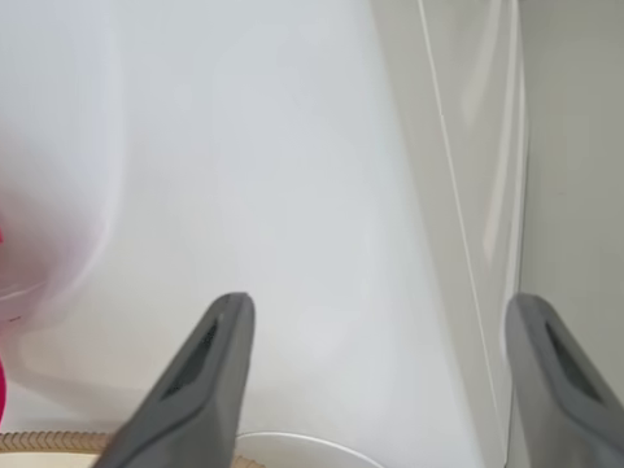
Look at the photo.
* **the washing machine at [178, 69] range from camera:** 19.1cm
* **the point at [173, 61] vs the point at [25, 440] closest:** the point at [173, 61]
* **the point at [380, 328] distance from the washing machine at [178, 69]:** 13.7cm
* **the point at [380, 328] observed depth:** 26.7cm
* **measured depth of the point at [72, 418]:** 42.0cm
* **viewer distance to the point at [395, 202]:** 21.0cm
